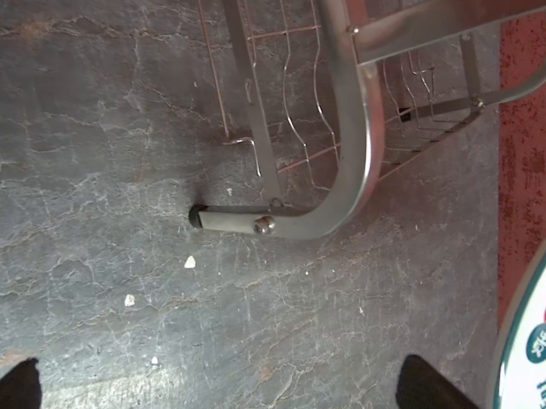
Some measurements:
Prompt: As pictured, is the dish rack at pixel x=350, y=76 to the left or the right of the gripper fingers?
Response: right

Prompt: Would going 20cm forward leave the gripper's fingertips short of the dish rack at pixel x=350, y=76?
Response: no

